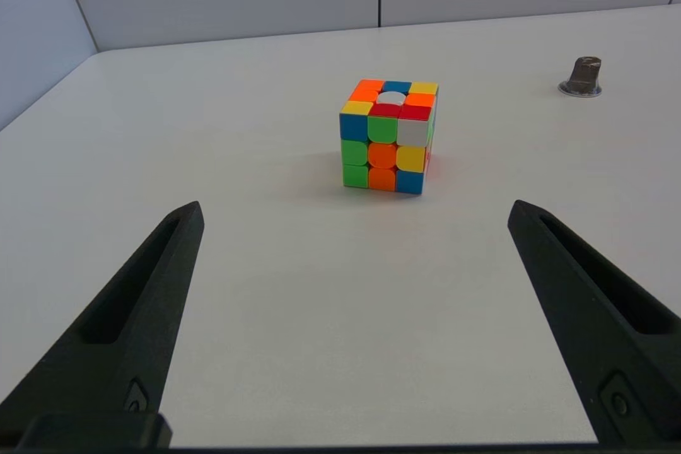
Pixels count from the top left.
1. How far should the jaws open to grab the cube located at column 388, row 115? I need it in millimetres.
58 mm.
